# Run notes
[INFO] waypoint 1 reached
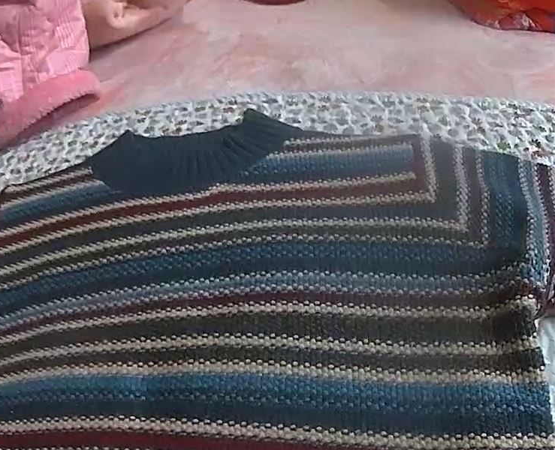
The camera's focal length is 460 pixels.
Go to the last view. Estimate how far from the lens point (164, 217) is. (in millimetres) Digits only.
366
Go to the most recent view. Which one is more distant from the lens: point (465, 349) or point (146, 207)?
point (146, 207)
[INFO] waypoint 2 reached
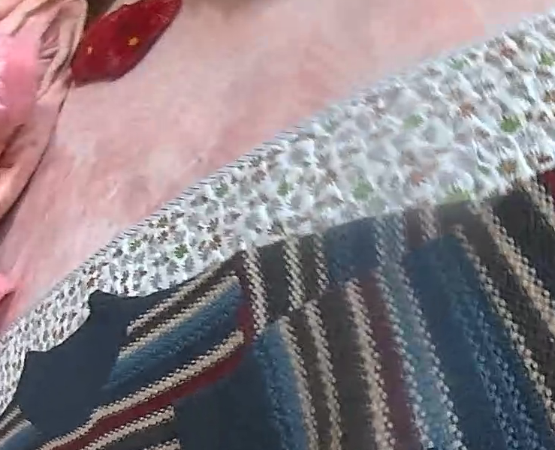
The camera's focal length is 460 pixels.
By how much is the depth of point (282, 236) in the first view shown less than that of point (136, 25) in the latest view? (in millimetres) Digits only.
322
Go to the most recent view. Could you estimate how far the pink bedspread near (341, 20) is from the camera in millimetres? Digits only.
400
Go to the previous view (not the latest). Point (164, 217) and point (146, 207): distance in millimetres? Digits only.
26
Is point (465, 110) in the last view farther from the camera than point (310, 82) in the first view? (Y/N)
N
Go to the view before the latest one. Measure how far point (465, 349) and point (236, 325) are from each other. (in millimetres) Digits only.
142
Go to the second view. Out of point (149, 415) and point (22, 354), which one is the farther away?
point (22, 354)
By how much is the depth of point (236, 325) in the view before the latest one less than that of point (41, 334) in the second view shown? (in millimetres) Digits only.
156
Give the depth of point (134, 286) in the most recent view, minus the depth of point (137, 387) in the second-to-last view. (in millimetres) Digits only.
114
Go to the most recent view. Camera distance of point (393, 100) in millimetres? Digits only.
310
